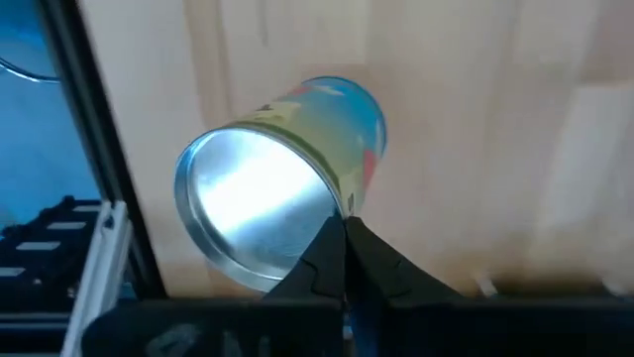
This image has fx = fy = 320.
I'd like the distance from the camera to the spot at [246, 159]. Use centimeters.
11.4 cm
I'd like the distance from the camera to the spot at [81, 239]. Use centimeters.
37.5 cm
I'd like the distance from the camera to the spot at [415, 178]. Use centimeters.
24.7 cm
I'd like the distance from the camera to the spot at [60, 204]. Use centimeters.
44.6 cm
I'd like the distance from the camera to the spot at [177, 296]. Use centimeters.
31.6 cm
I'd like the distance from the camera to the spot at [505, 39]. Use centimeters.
20.4 cm
